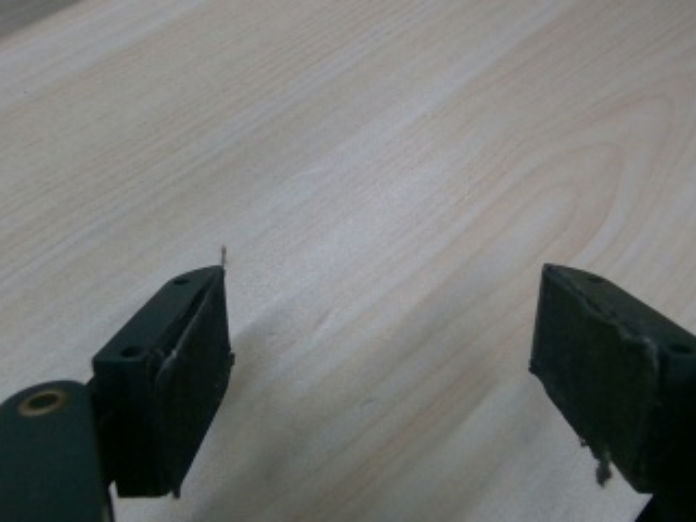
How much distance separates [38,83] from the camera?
140 millimetres

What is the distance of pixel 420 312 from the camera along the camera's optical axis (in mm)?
121

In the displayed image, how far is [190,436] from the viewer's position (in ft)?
0.241

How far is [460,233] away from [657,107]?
3.39 inches

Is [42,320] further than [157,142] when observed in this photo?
No

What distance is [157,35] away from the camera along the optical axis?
0.493ft

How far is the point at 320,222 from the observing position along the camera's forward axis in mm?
129

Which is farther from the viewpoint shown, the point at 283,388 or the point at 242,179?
the point at 242,179

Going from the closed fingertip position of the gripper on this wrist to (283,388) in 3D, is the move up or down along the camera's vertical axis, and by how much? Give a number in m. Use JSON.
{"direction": "down", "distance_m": 0.022}

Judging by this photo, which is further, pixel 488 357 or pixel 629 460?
pixel 488 357

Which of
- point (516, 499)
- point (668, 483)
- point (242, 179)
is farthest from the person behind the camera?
point (242, 179)

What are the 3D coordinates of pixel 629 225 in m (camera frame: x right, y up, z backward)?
(0.081, 0.010, -0.136)

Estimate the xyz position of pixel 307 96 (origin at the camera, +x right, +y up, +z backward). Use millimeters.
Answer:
(-12, 51, -145)

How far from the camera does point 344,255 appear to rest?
0.125 m

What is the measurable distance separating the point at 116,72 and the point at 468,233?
0.382 ft

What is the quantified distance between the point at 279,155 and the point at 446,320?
0.217ft

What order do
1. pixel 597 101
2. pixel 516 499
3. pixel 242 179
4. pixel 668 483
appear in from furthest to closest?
pixel 597 101 → pixel 242 179 → pixel 516 499 → pixel 668 483

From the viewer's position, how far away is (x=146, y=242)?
123mm

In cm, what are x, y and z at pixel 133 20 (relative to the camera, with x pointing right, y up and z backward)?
(-7.0, 7.8, -15.2)

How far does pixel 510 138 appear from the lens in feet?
0.475

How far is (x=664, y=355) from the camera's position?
0.210 ft

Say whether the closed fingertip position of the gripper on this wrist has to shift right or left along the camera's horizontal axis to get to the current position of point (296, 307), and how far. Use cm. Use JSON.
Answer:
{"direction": "left", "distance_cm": 2.2}

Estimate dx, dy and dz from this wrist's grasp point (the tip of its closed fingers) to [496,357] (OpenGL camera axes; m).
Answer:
(0.028, -0.017, -0.004)

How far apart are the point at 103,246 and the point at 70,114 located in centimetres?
4.6

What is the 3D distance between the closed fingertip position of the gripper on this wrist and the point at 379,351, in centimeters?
1.5

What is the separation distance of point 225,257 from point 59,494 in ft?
0.262
